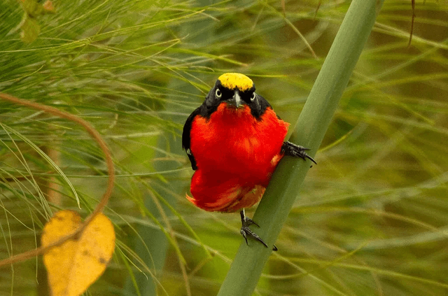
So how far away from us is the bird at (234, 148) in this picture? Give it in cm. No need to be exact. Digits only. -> 56
